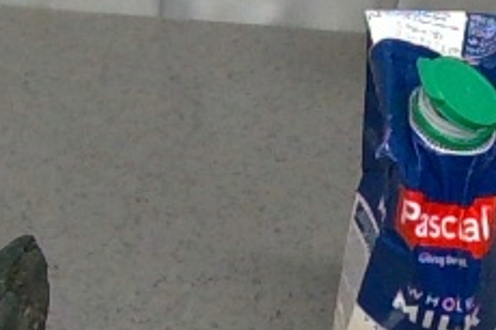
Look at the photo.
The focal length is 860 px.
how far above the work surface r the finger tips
27.5 centimeters.

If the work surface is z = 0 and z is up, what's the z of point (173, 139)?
0.0 centimeters.

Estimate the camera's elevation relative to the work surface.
34.9 centimeters.

